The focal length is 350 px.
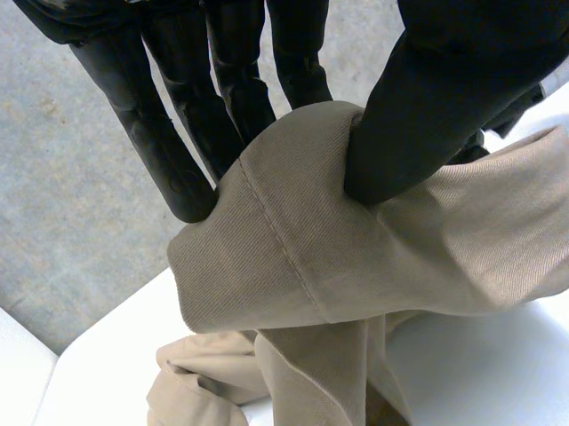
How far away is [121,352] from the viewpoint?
1.987ft

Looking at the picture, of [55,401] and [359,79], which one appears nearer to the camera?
[55,401]

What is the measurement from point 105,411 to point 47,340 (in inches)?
14.01

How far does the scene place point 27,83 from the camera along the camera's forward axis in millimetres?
667

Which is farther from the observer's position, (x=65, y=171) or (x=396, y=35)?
(x=396, y=35)

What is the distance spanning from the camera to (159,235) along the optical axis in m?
0.806

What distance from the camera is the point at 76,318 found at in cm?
75.9

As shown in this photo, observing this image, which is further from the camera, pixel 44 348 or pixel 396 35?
pixel 396 35

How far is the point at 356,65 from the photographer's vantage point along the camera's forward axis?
950mm

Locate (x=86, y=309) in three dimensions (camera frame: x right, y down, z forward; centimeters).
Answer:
(-43.9, 20.7, 76.5)

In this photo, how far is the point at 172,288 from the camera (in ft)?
2.361

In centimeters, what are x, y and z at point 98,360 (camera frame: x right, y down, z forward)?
(-33.6, 26.1, 62.2)

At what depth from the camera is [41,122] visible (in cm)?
68.5

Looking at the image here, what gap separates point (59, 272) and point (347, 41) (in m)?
0.896

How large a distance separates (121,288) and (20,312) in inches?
7.61

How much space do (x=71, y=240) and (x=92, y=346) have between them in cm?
22.6

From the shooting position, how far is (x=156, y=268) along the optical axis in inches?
31.92

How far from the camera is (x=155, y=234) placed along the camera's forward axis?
0.801 metres

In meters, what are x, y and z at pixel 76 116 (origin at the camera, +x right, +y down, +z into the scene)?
(-0.427, -0.203, 0.707)
